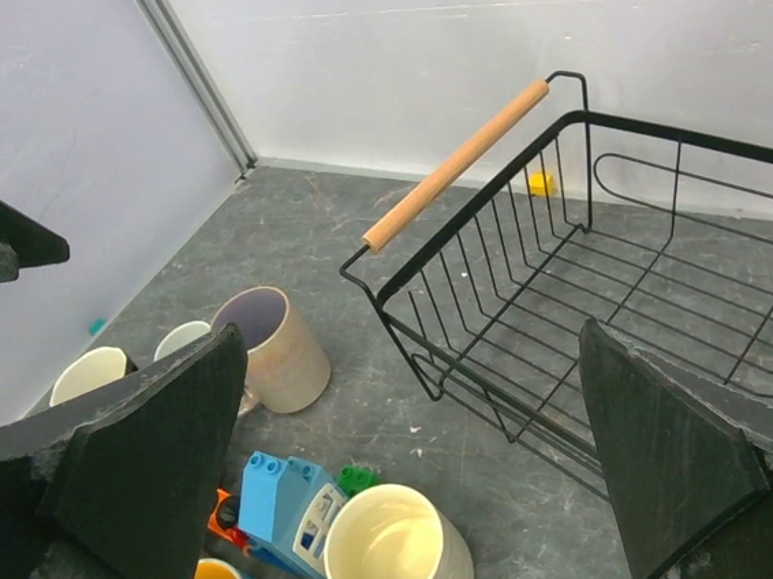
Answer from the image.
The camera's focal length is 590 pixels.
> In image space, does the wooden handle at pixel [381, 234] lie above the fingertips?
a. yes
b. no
a. yes
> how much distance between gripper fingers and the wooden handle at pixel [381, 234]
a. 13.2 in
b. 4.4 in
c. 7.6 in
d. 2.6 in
a. 13.2 in
